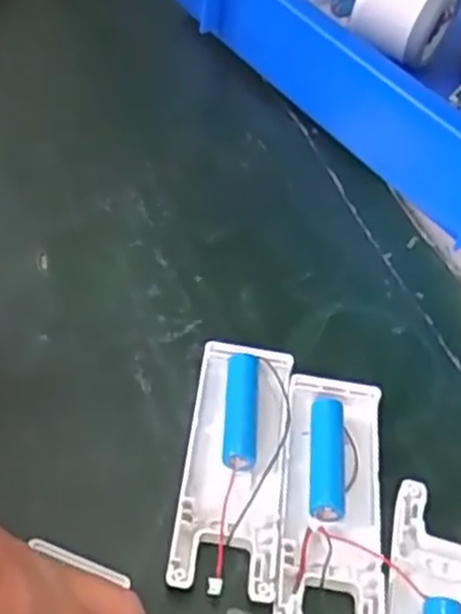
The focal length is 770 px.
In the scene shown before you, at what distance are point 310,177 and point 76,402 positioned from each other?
0.185 m

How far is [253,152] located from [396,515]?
8.36 inches

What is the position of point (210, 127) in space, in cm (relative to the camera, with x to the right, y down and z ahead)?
(-1.2, -10.7, 45.1)

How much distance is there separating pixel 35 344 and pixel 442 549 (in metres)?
0.188

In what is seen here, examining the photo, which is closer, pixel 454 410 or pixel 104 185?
pixel 454 410

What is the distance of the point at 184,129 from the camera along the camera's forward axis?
449 mm

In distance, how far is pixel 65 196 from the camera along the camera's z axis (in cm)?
40.3

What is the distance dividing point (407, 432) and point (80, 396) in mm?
142

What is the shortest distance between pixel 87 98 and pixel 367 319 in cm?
22.1

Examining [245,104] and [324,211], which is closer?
[324,211]

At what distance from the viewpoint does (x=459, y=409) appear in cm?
35.3

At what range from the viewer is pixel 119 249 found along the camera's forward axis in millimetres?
384

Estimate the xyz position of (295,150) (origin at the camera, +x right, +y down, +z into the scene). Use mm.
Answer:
(38, -90, 439)

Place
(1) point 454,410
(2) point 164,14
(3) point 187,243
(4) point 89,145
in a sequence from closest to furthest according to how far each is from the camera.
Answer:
(1) point 454,410 < (3) point 187,243 < (4) point 89,145 < (2) point 164,14

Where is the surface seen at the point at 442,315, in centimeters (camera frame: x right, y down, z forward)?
(10.4, 0.4, 38.3)

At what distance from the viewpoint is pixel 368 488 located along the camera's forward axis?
32.1 cm

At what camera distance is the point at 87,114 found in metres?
0.452

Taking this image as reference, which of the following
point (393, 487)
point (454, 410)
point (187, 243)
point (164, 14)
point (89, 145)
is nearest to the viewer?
point (393, 487)

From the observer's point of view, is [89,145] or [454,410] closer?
[454,410]

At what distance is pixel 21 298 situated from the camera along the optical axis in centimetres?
36.1

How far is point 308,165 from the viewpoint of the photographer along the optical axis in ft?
1.428

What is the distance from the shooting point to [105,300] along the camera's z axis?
36.3 centimetres

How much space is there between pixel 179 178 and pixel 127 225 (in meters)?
0.048
